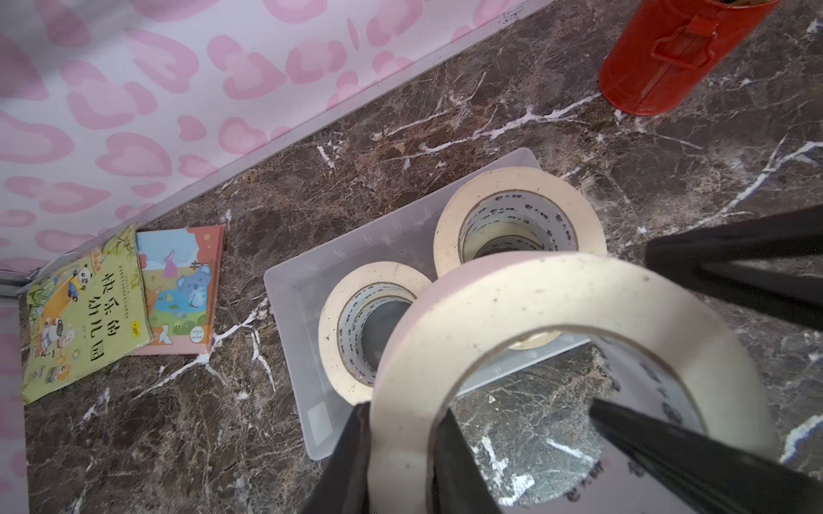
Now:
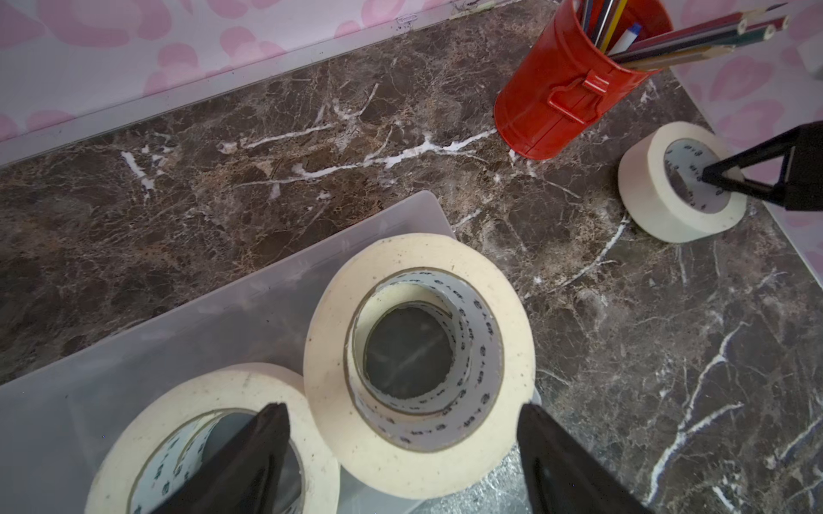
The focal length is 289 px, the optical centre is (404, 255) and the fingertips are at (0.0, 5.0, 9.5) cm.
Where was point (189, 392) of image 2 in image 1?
[365, 271]
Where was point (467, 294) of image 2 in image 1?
[550, 211]
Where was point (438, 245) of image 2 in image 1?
[527, 174]
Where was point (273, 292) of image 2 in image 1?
[405, 233]
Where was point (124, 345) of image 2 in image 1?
[321, 258]
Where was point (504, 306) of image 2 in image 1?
[581, 217]
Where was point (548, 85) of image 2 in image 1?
[651, 40]
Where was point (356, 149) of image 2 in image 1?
[466, 126]
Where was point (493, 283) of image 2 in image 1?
[572, 201]
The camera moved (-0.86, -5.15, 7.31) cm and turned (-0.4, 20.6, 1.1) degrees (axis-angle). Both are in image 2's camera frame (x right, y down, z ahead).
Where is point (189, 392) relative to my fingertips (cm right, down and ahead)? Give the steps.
In image 1: (365, 271)
Lens distortion: small
With the camera's turn undone = (365, 271) rotated by (0.4, -20.6, -1.1) degrees = (249, 273)
Shift in y = 273 − 392 = -119 px
Pixels from centre = 273 − 255 = 18 px
Depth = (focal length × move down − pixels from centre × move ahead) / shift = (289 × (-5.15) − 18 × 7.31) / (-119) = (-1488.35 − 131.58) / (-119) = -1619.93 / (-119) = 13.6 cm
Right of the camera ≈ -10.1 cm
Down from the camera ≈ 6.1 cm
From the fingertips = (right, down, depth) − fingertips = (-10.1, 6.1, 13.6) − (0.0, 5.0, 9.5) = (-10.1, 1.1, 4.1) cm
Between the fingers? no
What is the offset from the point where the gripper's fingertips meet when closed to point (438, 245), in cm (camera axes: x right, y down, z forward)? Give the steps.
In image 1: (527, 174)
Lens distortion: small, but non-square pixels can throw off triangulation
Estimated depth ≈ 14.8 cm
Right of the camera = (x − centre x) × depth / focal length = (438 − 404) × 14.8 / 289 = 1.7 cm
Down from the camera = (y − centre y) × depth / focal length = (245 − 255) × 14.8 / 289 = -0.5 cm
From the fingertips = (right, down, depth) − fingertips = (1.7, -0.5, 14.8) − (0.0, 5.0, 9.5) = (1.7, -5.5, 5.3) cm
Between the fingers? no
